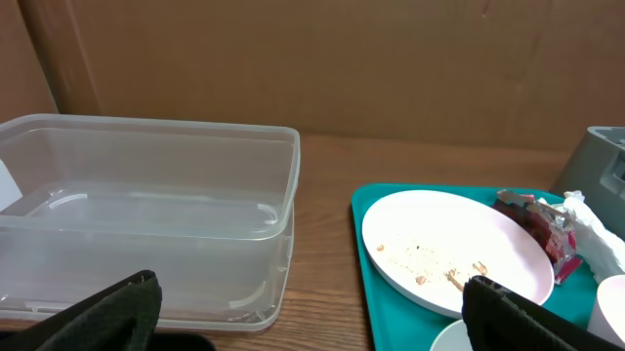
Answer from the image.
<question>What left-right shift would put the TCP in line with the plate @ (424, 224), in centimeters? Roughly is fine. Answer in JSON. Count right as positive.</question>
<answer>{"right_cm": 13}</answer>
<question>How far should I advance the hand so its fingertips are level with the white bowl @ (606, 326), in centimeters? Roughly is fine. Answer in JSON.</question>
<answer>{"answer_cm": 8}</answer>
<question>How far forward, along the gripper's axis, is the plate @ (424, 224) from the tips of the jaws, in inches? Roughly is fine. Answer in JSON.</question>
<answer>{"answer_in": 10}</answer>
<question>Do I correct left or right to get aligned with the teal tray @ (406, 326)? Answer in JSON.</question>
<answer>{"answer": "right"}</answer>
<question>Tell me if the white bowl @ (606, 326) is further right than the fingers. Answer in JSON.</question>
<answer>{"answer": true}</answer>
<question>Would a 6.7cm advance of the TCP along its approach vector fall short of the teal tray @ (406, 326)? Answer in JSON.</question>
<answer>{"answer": true}</answer>
